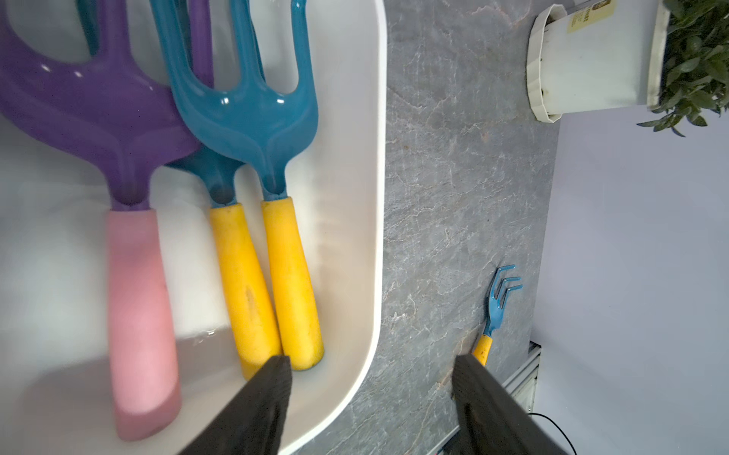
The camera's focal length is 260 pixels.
* **width of the yellow handle @ x=297, y=315:** 0.9 inches
* **true length of the yellow handle @ x=297, y=315:** 3.9 inches
* **range to the yellow handle @ x=297, y=315:** 6.1 inches
